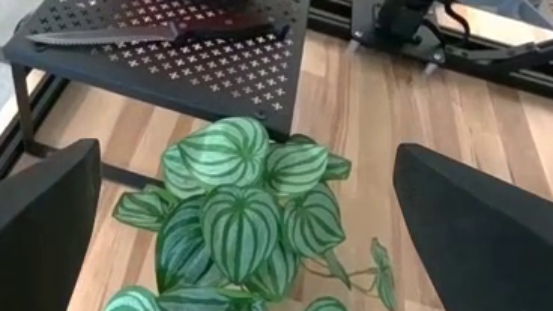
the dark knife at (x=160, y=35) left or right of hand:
left
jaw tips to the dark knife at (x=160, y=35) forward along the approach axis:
27.9 centimeters
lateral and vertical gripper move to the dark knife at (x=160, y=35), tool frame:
4.8 centimeters to the left; 3.6 centimeters down
